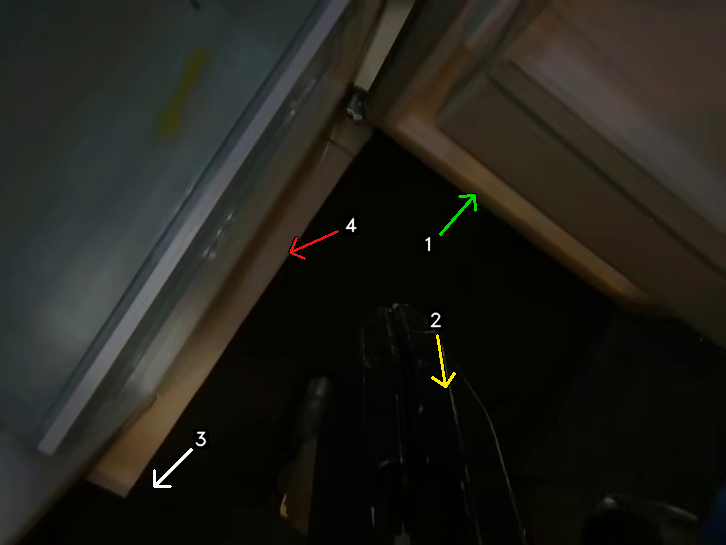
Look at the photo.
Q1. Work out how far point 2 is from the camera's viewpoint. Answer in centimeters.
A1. 7.6

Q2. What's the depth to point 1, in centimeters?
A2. 71.1

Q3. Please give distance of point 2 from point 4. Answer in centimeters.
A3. 63.8

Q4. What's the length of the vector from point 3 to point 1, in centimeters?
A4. 64.0

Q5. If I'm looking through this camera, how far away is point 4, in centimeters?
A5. 69.9

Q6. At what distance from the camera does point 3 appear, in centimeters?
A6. 66.5

